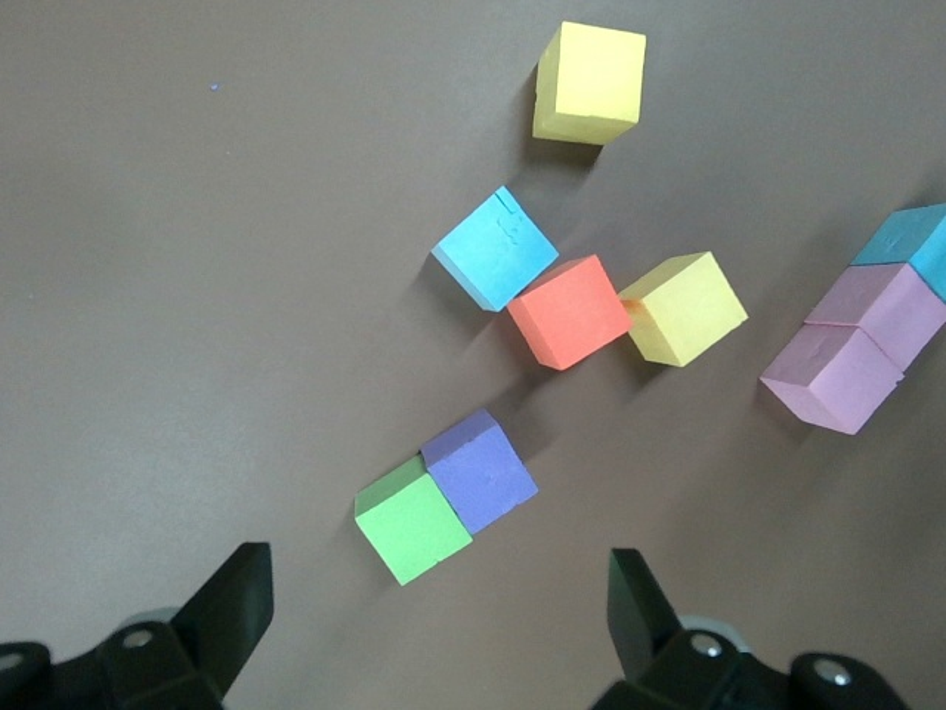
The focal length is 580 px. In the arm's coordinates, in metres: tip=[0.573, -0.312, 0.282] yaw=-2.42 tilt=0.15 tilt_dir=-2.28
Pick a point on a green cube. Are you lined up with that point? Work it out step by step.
Green cube: at (405, 516)
Spot straight below the gripper: (410, 417)
Offset right in the picture ~ -0.007 m
Offset up in the picture ~ -0.059 m
Picture right, in the arm's axes = (cos(yaw), sin(yaw)) = (cos(-2.42), sin(-2.42)) = (-0.751, -0.661)
Picture up, in the arm's axes = (-sin(yaw), cos(yaw)) = (0.661, -0.751)
Move = offset right * picture right + offset up * picture up = -0.007 * (-0.751, -0.661) + (-0.059) * (0.661, -0.751) = (-0.034, 0.049) m
Target = tip + move = (0.573, -0.312) + (-0.034, 0.049) = (0.539, -0.263) m
Length of the move = sqrt((-0.034)**2 + 0.049**2) = 0.060 m
Lined up (within 0.02 m)? 0.060 >= 0.02, so no
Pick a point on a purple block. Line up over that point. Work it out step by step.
Purple block: at (475, 465)
Spot straight below the gripper: (410, 417)
Offset right in the picture ~ 0.042 m
Offset up in the picture ~ -0.025 m
Picture right, in the arm's axes = (cos(yaw), sin(yaw)) = (cos(-2.42), sin(-2.42)) = (-0.751, -0.661)
Picture up, in the arm's axes = (-sin(yaw), cos(yaw)) = (0.661, -0.751)
Move = offset right * picture right + offset up * picture up = 0.042 * (-0.751, -0.661) + (-0.025) * (0.661, -0.751) = (-0.048, -0.009) m
Target = tip + move = (0.573, -0.312) + (-0.048, -0.009) = (0.525, -0.321) m
Length of the move = sqrt((-0.048)**2 + (-0.009)**2) = 0.049 m
Lined up before moving (within 0.02 m)? 0.049 >= 0.02, so no
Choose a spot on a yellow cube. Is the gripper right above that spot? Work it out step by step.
Yellow cube: at (589, 82)
Spot straight below the gripper: (410, 417)
Offset right in the picture ~ 0.123 m
Offset up in the picture ~ 0.234 m
Picture right, in the arm's axes = (cos(yaw), sin(yaw)) = (cos(-2.42), sin(-2.42)) = (-0.751, -0.661)
Picture up, in the arm's axes = (-sin(yaw), cos(yaw)) = (0.661, -0.751)
Move = offset right * picture right + offset up * picture up = 0.123 * (-0.751, -0.661) + 0.234 * (0.661, -0.751) = (0.062, -0.257) m
Target = tip + move = (0.573, -0.312) + (0.062, -0.257) = (0.635, -0.569) m
Length of the move = sqrt(0.062**2 + (-0.257)**2) = 0.264 m
Lined up (within 0.02 m)? 0.264 >= 0.02, so no
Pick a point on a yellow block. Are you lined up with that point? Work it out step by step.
Yellow block: at (682, 306)
Spot straight below the gripper: (410, 417)
Offset right in the picture ~ 0.195 m
Offset up in the picture ~ 0.082 m
Picture right, in the arm's axes = (cos(yaw), sin(yaw)) = (cos(-2.42), sin(-2.42)) = (-0.751, -0.661)
Picture up, in the arm's axes = (-sin(yaw), cos(yaw)) = (0.661, -0.751)
Move = offset right * picture right + offset up * picture up = 0.195 * (-0.751, -0.661) + 0.082 * (0.661, -0.751) = (-0.092, -0.190) m
Target = tip + move = (0.573, -0.312) + (-0.092, -0.190) = (0.481, -0.502) m
Length of the move = sqrt((-0.092)**2 + (-0.190)**2) = 0.211 m
Lined up (within 0.02 m)? 0.211 >= 0.02, so no
